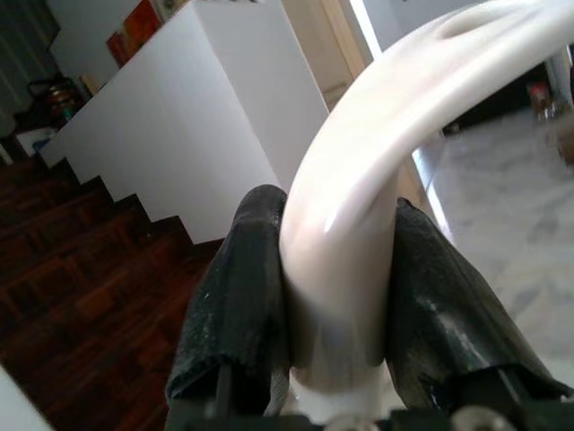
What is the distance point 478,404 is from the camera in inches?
2.73

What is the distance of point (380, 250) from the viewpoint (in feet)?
0.201

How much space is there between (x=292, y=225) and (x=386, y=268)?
0.75 inches

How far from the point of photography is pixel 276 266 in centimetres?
6.3

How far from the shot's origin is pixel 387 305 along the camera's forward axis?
7.0 cm

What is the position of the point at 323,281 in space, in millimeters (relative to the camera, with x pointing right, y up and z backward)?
(6, -12, -60)

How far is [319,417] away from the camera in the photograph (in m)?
0.071

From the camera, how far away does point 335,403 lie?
7.1 cm

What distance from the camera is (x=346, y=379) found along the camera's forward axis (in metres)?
0.071

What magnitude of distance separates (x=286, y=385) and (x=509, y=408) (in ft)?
0.140

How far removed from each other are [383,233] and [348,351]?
0.024m

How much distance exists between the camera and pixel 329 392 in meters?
0.070

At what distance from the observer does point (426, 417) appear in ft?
0.211

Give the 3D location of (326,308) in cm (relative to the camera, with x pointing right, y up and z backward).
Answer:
(0.7, -1.7, -6.2)

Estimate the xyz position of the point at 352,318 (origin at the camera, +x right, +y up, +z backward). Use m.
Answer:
(0.012, -0.020, -0.065)
